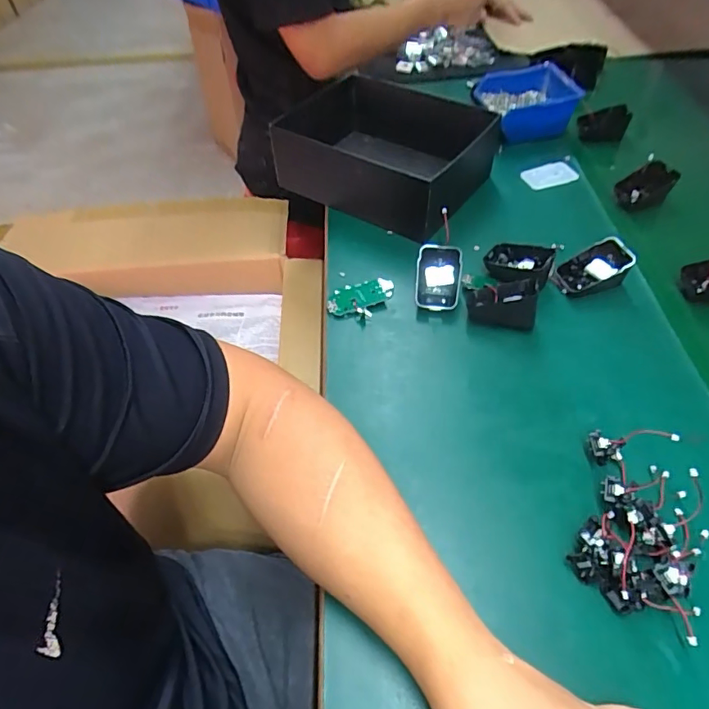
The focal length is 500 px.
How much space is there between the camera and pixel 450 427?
0.434m

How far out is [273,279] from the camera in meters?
0.788

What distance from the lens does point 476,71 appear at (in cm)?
84.3

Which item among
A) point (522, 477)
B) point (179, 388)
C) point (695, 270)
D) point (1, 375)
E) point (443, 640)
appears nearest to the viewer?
point (1, 375)

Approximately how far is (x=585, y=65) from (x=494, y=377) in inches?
25.63

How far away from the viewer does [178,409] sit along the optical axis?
1.025ft

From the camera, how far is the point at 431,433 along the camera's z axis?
1.423 ft

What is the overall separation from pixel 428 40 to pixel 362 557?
0.860 m

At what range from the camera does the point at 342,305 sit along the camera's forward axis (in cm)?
52.6

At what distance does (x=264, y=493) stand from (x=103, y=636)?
0.417 ft

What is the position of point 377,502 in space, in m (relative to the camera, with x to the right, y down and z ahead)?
(0.015, 0.100, 0.336)

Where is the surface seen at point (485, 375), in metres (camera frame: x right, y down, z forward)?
(0.123, 0.020, 0.463)

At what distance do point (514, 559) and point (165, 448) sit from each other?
26.2cm

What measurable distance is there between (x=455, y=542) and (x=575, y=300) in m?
0.294

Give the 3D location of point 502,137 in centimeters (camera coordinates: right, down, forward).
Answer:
(19.8, -29.1, 66.5)

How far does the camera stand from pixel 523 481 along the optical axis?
40.1cm

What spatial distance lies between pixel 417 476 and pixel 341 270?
0.837 feet

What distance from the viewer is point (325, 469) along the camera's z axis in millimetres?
339

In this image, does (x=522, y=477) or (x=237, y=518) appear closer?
(x=522, y=477)

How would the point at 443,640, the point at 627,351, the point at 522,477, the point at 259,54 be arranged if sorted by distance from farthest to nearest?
the point at 259,54, the point at 627,351, the point at 522,477, the point at 443,640

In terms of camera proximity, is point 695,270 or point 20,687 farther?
point 695,270

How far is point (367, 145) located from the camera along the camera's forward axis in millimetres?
713

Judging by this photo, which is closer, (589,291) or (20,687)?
(20,687)
